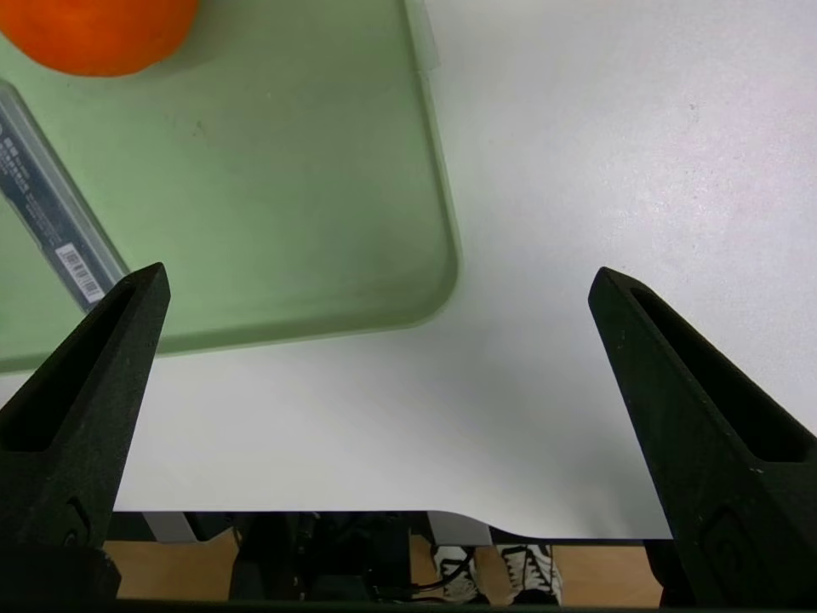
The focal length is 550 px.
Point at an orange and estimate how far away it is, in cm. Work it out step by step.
Position in the image: (92, 31)
Endpoints: (7, 38), (185, 38)
Size in pixels = 185 - 7 = 178 px
True size ~ 6.1 cm
Distance = focal length * true size / size in pixels = 550 * 6.1 / 178 = 18.8 cm
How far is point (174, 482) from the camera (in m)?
0.40
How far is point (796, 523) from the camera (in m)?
0.06
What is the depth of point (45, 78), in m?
0.27
